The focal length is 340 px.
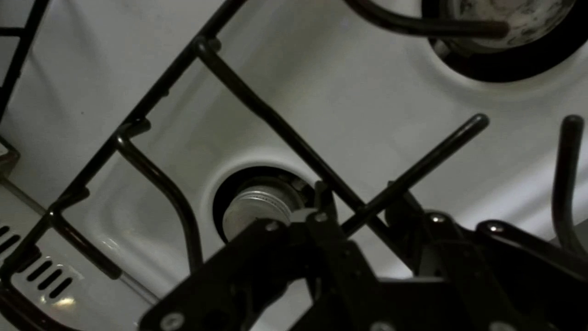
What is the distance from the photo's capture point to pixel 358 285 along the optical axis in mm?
84

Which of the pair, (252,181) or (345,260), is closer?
(345,260)

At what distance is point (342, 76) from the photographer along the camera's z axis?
22.9cm

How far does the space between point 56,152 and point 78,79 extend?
68 mm

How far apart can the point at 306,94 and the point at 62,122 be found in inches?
7.34

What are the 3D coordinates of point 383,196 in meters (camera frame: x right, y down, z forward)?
(0.039, 0.013, 0.153)

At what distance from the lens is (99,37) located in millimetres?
225

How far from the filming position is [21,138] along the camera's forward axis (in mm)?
270

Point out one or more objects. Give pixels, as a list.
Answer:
- stove cover (275, 120)

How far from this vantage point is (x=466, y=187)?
24.4 centimetres

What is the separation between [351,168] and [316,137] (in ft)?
0.117

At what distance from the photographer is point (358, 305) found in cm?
7.6

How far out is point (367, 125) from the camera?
240 mm

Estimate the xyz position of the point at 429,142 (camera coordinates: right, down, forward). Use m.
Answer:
(0.093, -0.017, 0.237)

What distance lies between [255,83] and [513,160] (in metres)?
0.187

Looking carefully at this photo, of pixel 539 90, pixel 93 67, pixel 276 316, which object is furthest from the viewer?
pixel 276 316

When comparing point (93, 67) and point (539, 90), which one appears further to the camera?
point (93, 67)

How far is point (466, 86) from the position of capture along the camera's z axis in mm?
218
